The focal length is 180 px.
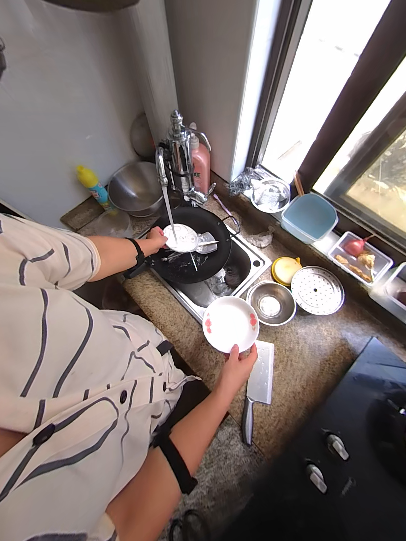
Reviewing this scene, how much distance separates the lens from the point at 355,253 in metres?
0.600

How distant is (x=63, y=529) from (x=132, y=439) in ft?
0.334

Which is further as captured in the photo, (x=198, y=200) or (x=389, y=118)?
(x=198, y=200)

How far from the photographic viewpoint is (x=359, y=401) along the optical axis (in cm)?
57.6

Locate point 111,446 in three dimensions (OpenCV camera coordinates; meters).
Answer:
(-0.105, 0.203, 0.212)

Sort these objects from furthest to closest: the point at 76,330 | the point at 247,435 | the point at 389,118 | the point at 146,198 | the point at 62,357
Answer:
the point at 146,198 → the point at 247,435 → the point at 389,118 → the point at 76,330 → the point at 62,357

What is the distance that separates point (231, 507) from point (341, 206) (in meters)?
0.927

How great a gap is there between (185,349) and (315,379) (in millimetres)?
432

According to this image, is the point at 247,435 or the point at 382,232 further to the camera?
the point at 382,232

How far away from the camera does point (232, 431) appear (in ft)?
1.785

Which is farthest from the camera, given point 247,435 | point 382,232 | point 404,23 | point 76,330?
point 382,232

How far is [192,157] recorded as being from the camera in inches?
25.88

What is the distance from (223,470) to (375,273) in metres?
0.748

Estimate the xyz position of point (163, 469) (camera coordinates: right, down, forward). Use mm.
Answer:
(-65, 322, 297)

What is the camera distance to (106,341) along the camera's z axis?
0.251 meters

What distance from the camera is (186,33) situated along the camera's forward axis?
0.554m

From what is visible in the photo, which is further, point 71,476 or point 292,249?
point 292,249

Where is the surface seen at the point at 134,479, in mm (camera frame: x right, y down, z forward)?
(-106, 327, 287)

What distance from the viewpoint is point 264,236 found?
2.459 feet

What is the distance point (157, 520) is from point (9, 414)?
283 mm

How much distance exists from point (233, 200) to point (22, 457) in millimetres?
829

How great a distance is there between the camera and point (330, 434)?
0.469 meters

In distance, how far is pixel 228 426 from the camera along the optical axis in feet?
1.793
